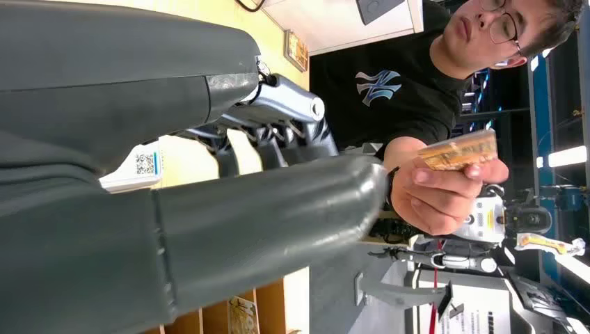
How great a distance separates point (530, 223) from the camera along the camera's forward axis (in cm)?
117.3

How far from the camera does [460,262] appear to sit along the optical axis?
4.183ft

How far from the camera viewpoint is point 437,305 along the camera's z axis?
1.87m
